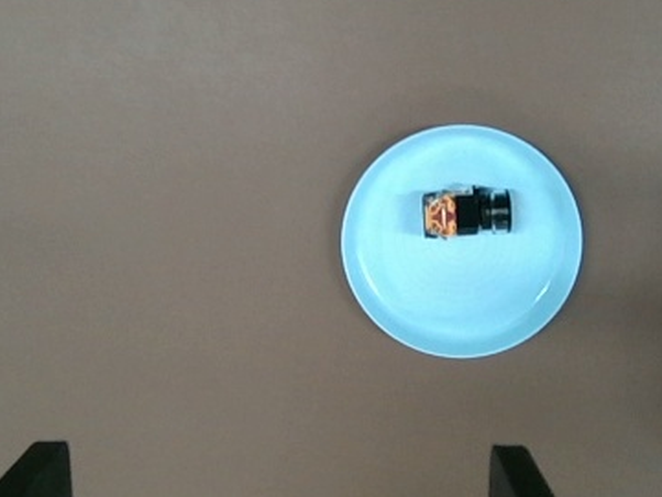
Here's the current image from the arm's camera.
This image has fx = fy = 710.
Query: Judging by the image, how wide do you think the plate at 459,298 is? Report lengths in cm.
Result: 18.6 cm
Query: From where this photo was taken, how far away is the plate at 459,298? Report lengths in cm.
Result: 57.1 cm
